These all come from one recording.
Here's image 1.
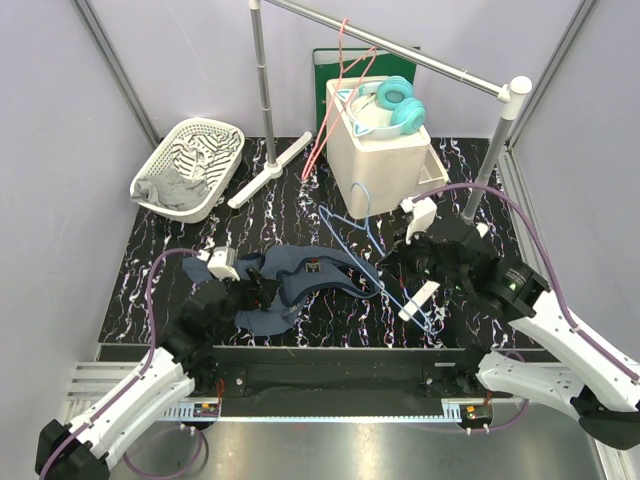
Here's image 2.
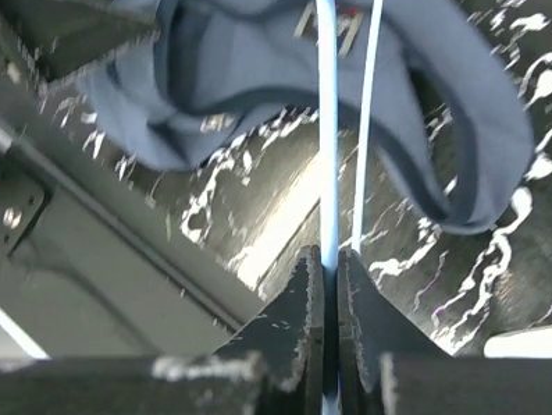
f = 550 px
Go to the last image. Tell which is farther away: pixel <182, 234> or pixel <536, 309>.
Pixel <182, 234>.
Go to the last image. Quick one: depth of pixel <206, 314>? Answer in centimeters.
44.7cm.
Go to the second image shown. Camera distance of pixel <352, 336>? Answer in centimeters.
8.3cm.
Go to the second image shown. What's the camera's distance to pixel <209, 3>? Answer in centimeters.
38.9cm.
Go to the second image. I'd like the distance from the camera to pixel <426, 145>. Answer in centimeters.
38.8cm.
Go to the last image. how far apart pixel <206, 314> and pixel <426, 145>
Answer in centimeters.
21.7cm.
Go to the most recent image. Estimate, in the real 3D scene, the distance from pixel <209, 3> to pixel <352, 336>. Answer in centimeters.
35.2cm.
